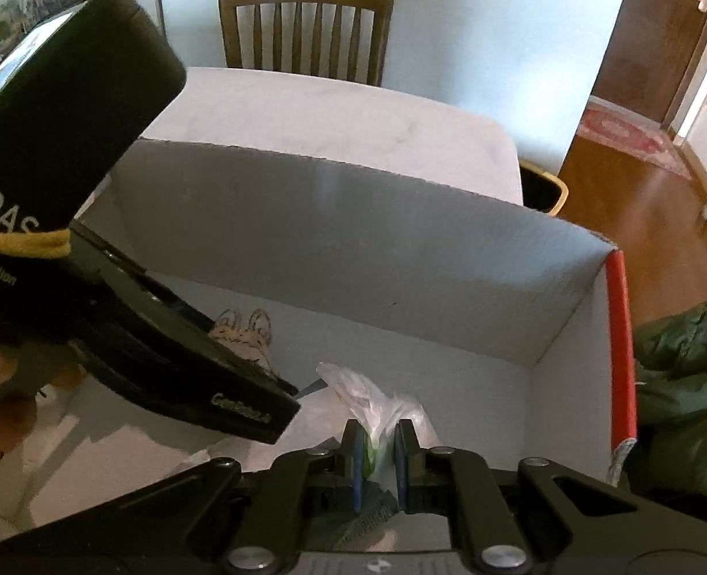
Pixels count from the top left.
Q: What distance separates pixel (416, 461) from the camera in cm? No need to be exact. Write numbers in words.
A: ten centimetres
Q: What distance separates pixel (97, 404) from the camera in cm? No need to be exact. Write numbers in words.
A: twenty-two centimetres
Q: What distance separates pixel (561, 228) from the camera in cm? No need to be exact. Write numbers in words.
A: seventeen centimetres
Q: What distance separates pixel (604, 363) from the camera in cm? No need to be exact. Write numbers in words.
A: fourteen centimetres
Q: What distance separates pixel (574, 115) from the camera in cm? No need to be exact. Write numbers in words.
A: one hundred four centimetres
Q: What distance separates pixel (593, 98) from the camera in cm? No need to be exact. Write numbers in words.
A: two hundred twenty centimetres
